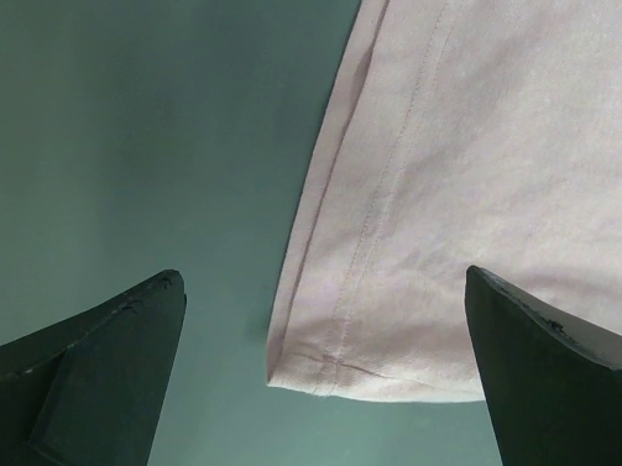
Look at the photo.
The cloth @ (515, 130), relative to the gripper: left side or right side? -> Right
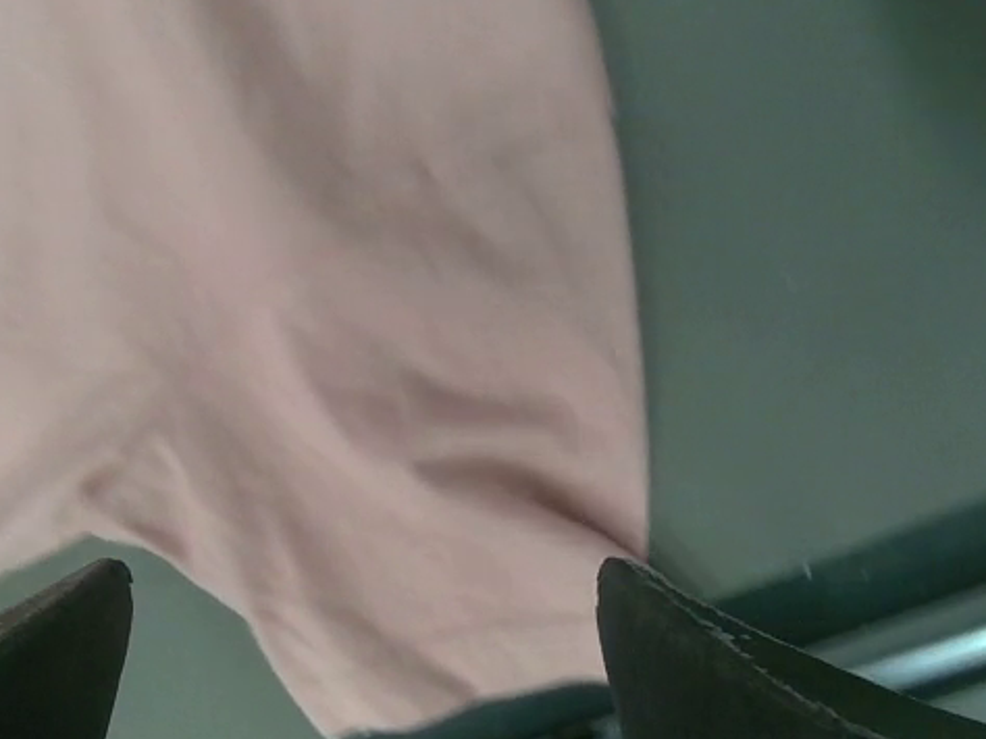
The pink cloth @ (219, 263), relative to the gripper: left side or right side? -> Left
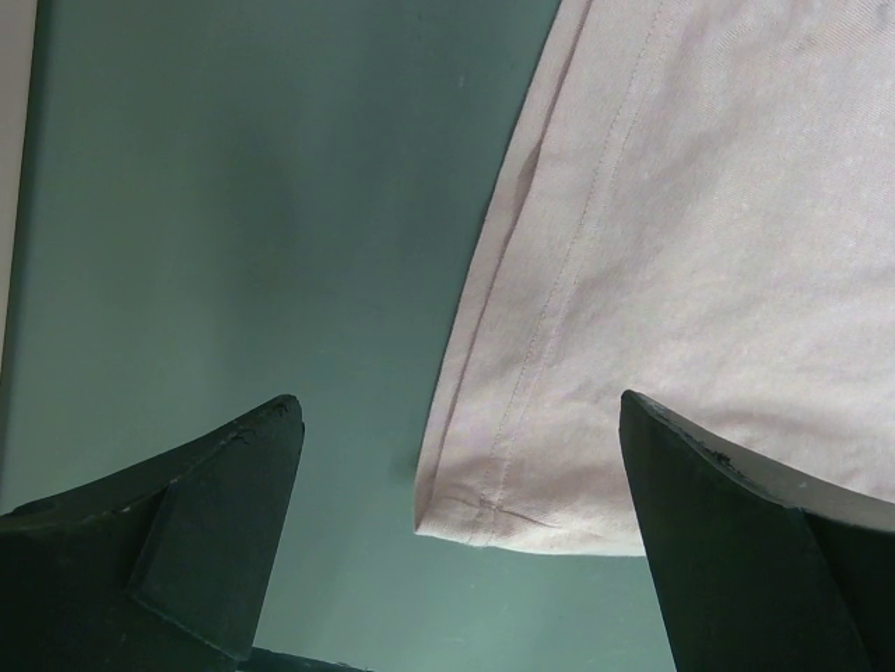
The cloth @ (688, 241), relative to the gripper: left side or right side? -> Right
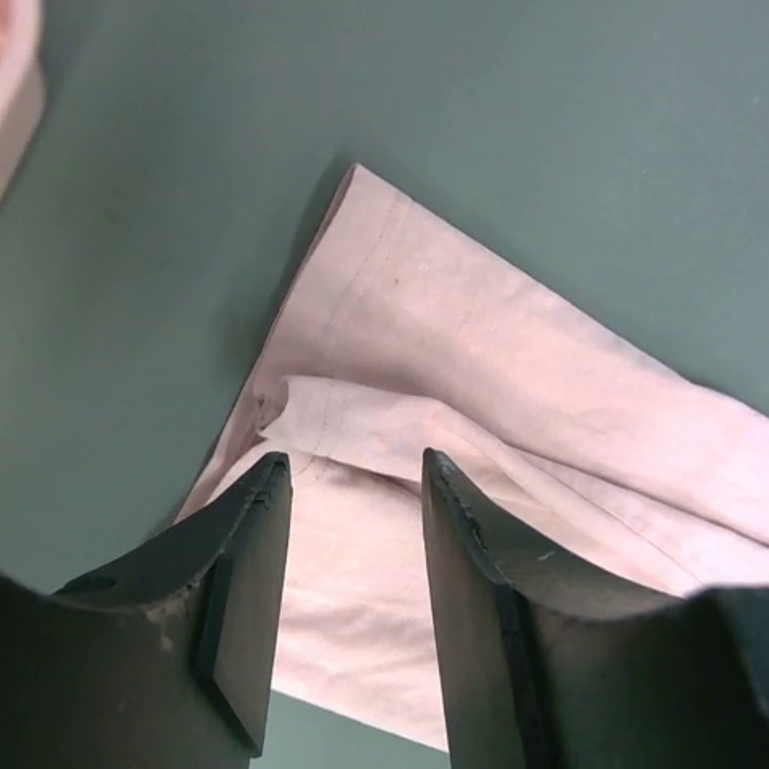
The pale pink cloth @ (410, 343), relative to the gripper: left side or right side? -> Right
